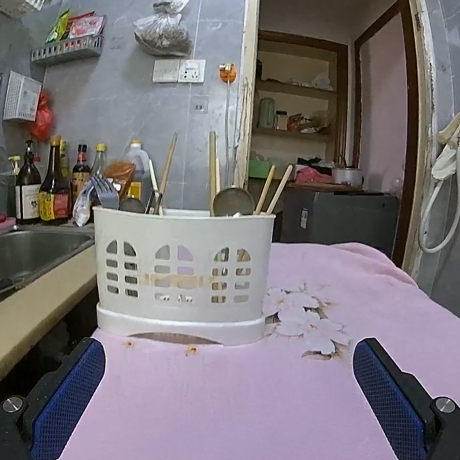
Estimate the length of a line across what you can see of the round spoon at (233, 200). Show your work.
Actual size ≈ 4.3 cm
Endpoints: (212, 202), (253, 200)
Size in the image = √((253 - 212)² + (202 - 200)²) = 41 px
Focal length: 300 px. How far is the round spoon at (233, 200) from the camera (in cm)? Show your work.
Depth = focal length · actual size / size in the image = 300 · 4.3 / 41 = 31.5 cm
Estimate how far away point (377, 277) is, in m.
0.502
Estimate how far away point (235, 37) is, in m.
0.800
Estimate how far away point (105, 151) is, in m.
0.904
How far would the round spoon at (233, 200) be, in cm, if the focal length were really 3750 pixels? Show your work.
Depth = focal length · actual size / size in the image = 3750 · 4.3 / 41 = 393.3 cm
